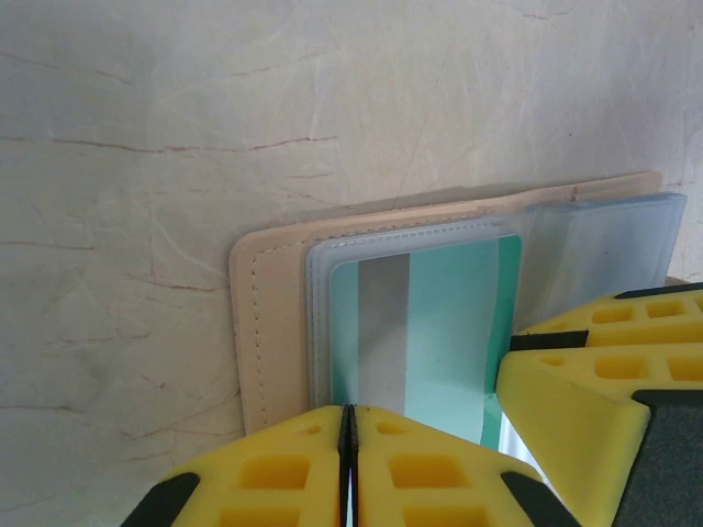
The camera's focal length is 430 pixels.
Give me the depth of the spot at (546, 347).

About 115 mm.

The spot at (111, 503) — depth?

I'd estimate 77 mm.

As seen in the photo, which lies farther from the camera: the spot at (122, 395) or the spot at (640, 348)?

The spot at (640, 348) is more distant.

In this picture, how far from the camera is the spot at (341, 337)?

Maybe 91 mm.

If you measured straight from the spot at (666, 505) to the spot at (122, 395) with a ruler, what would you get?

About 102 mm, straight-line.

